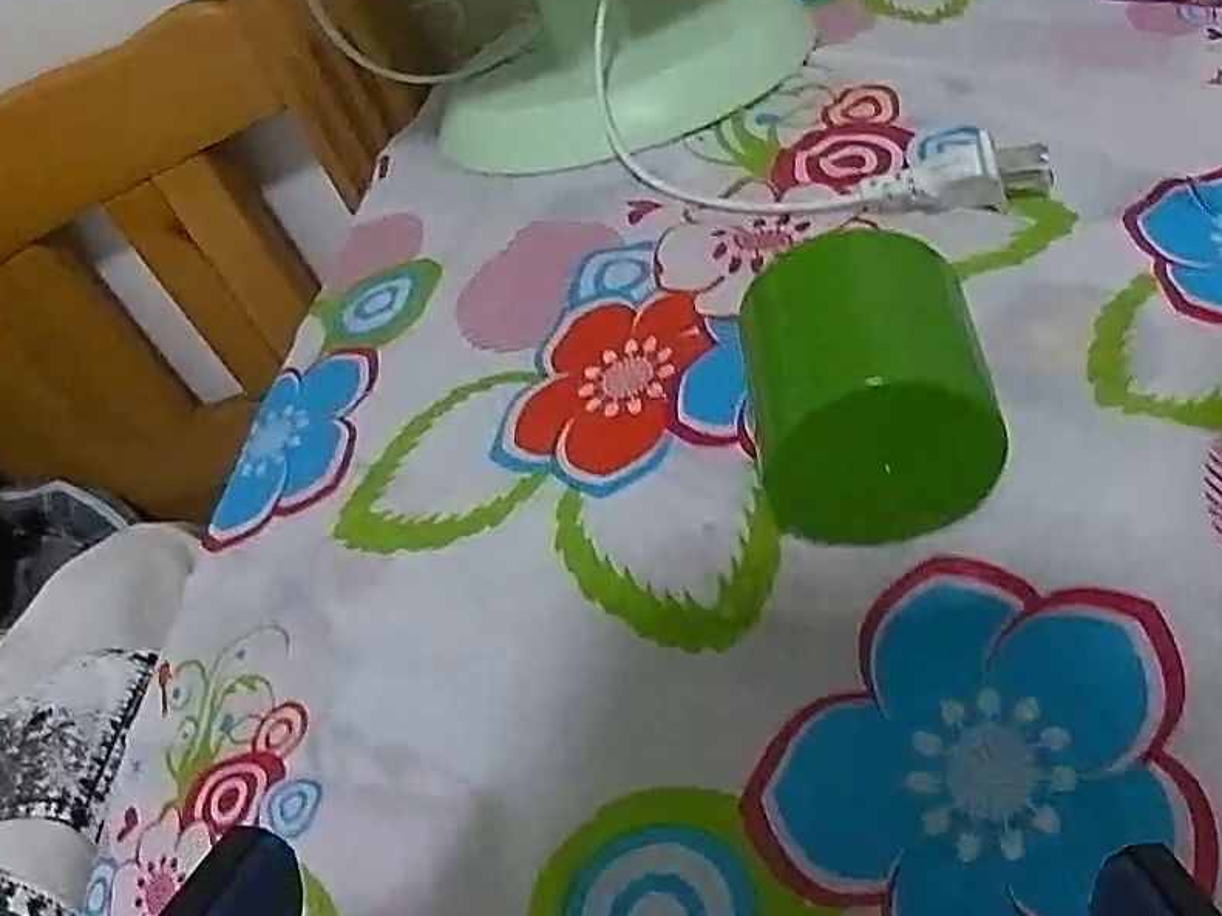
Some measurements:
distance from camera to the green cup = 169mm.
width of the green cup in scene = 47mm.
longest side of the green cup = 68mm.
